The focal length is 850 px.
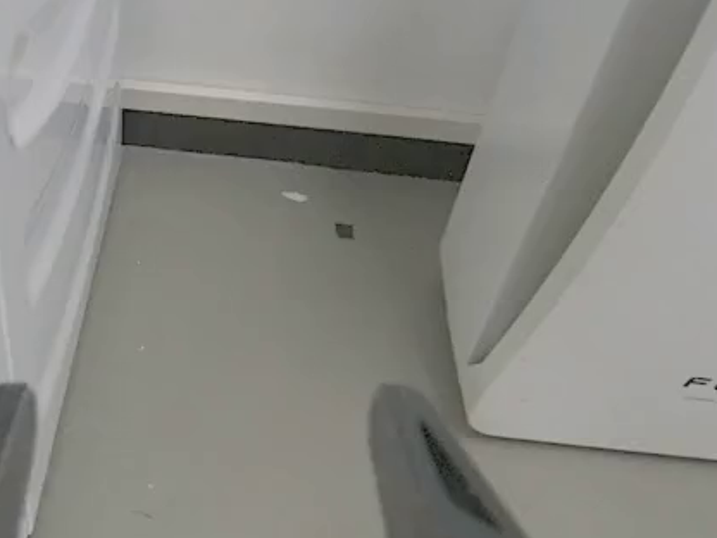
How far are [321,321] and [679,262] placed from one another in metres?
0.296

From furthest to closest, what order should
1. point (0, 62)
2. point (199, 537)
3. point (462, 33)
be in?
point (462, 33)
point (199, 537)
point (0, 62)

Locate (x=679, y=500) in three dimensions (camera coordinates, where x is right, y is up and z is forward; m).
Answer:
(0.229, -0.169, 0.654)

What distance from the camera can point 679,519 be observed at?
0.640 m

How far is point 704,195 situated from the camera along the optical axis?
1.587 feet

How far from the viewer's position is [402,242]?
0.824m

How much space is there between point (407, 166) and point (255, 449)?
0.388 meters

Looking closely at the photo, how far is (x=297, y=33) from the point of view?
806mm

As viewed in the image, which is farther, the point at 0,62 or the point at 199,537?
the point at 199,537

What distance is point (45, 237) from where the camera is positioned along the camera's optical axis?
473 millimetres

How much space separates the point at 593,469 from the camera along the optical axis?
65.8cm

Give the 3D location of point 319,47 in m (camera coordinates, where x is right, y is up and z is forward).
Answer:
(-0.039, 0.202, 0.816)

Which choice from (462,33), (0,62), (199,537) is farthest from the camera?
(462,33)

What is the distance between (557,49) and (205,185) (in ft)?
1.306

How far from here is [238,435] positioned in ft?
2.027

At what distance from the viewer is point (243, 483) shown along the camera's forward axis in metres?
0.587

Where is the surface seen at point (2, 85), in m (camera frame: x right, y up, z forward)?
(-0.147, 0.078, 0.343)

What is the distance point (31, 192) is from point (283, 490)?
283mm

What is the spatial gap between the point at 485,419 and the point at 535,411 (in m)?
0.035

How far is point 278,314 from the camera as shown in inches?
28.44

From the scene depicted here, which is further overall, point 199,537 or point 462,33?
point 462,33

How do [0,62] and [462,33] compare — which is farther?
[462,33]

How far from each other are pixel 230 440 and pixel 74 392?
125mm
